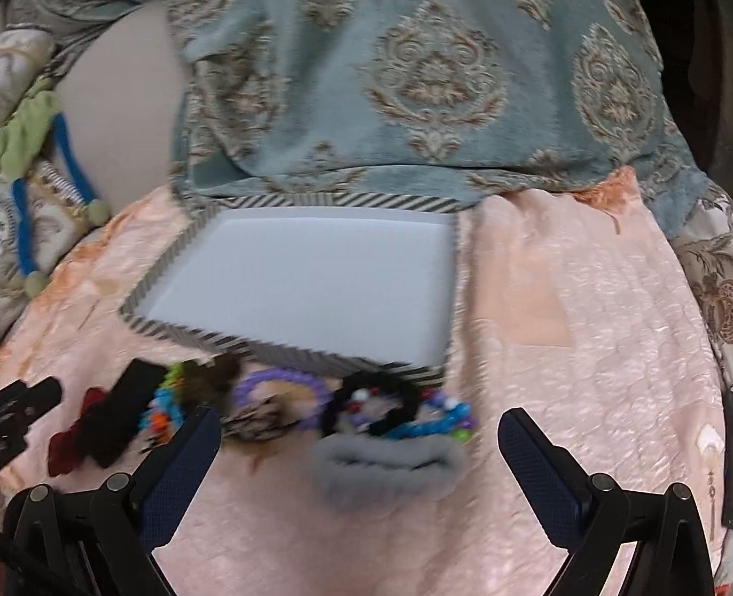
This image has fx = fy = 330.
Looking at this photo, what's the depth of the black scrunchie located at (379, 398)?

Looks like 21.9 centimetres.

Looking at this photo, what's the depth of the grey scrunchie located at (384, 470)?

Looks like 14.8 centimetres.

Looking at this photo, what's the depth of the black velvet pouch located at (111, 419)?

Looks like 19.7 centimetres.

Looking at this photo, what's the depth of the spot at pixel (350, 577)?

Looks like 13.8 centimetres.

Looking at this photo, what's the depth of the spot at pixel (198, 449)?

Looks like 8.1 centimetres.

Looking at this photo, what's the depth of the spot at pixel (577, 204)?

Looks like 36.3 centimetres.

